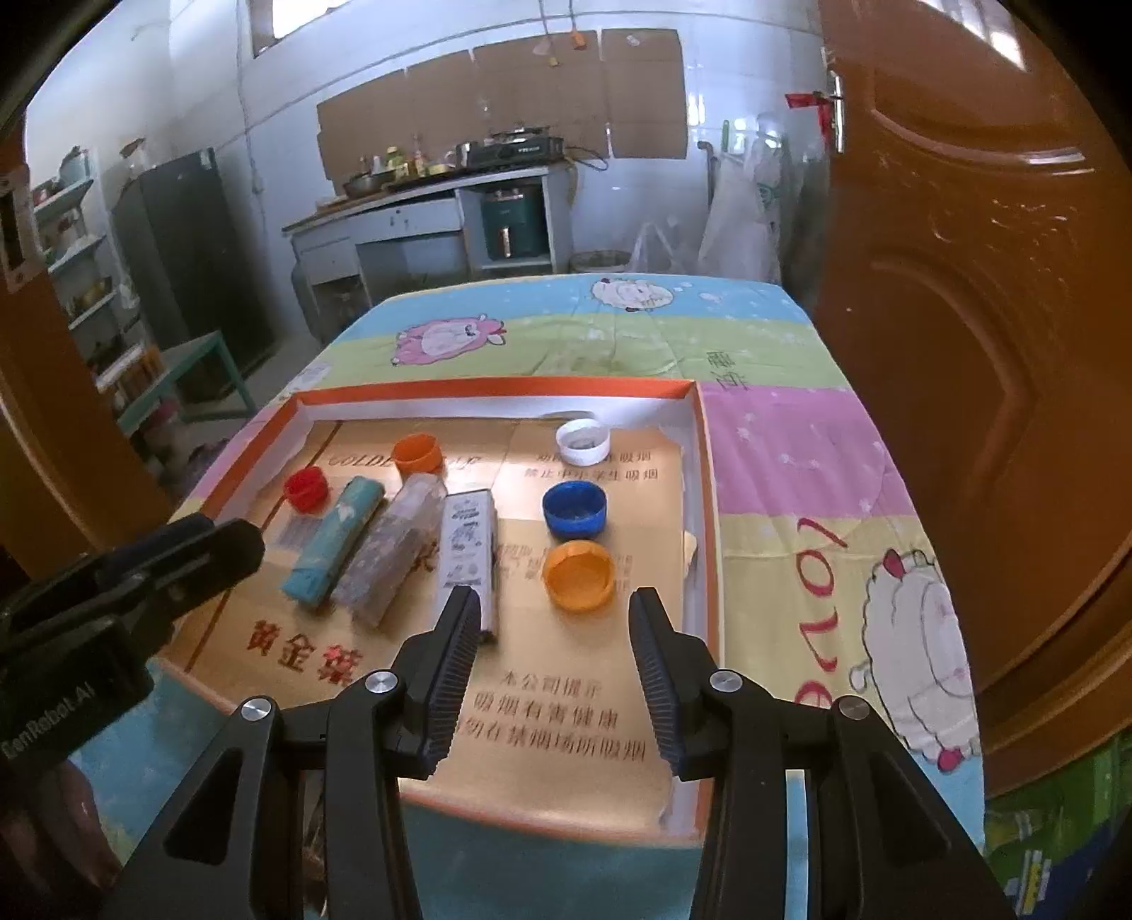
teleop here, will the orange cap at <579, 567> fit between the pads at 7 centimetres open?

Yes.

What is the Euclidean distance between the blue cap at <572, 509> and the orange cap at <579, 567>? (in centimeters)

3 centimetres.

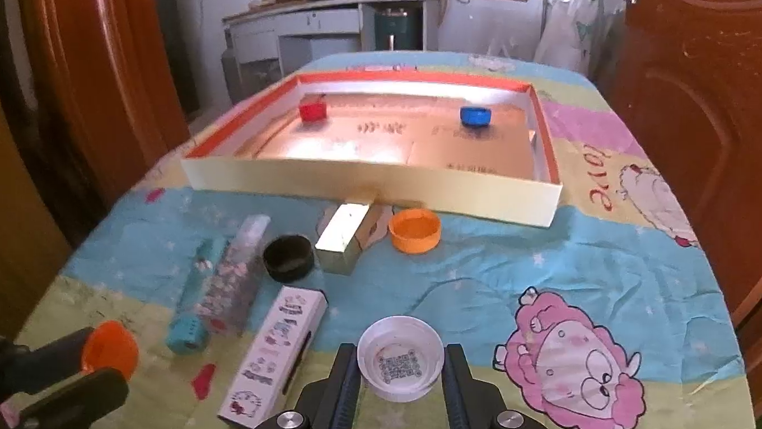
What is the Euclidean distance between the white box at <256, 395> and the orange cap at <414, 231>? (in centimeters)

13 centimetres.

